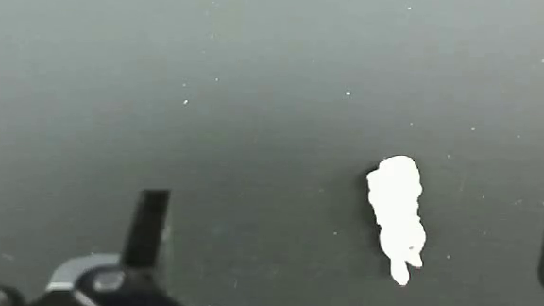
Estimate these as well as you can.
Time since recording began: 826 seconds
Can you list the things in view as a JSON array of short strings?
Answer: ["white lumpy object", "part of a gripper", "grey surface with pale specks"]
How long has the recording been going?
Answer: 826 seconds
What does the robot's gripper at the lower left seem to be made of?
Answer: Probably plastic or metal
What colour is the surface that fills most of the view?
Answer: Dark grey
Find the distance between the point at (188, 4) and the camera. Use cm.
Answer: From where the picture was taken, the point at (188, 4) is about 48.8 centimetres away.
